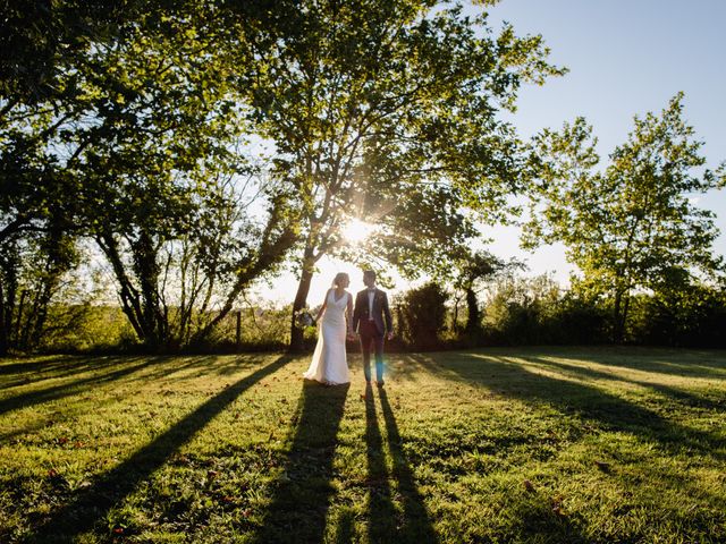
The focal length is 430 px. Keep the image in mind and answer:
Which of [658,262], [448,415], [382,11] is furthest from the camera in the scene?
[658,262]

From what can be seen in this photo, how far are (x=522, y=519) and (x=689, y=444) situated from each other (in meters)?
3.31

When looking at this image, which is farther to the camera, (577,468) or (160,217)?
(160,217)

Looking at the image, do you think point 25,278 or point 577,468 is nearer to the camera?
point 577,468

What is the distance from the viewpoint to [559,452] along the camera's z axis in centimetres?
505

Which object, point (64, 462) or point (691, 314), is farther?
point (691, 314)

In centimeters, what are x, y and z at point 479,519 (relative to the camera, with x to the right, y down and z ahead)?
(93, 199, 347)

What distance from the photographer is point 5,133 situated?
971 centimetres

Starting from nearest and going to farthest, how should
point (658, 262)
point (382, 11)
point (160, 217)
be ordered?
1. point (160, 217)
2. point (382, 11)
3. point (658, 262)

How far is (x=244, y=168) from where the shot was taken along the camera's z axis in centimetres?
1115

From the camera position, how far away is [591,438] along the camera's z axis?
5.60m

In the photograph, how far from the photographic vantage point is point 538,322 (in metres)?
23.4

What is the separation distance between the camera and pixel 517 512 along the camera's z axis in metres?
3.57

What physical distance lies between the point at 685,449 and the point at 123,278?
1948cm

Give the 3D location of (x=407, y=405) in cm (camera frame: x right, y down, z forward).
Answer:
(78, 232, 752)

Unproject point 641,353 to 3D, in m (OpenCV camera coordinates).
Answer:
(13.02, 3.79, 20.20)

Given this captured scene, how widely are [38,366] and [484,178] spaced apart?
1642cm

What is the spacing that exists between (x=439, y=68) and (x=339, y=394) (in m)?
12.5

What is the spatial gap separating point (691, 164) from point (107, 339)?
32826mm

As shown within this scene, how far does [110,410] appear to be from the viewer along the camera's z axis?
701cm

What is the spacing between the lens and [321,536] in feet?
10.4

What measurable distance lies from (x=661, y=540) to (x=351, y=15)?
15.9 metres

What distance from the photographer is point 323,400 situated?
7.85 metres
